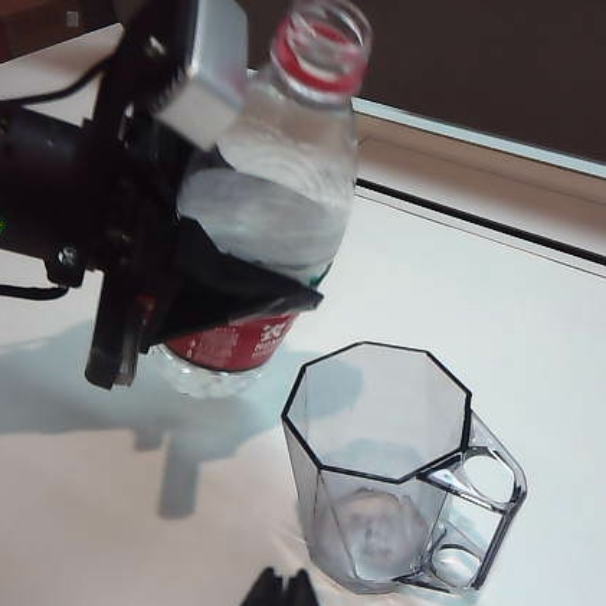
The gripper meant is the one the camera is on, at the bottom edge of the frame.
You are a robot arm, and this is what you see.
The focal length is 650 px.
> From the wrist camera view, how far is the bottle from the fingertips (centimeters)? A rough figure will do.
18
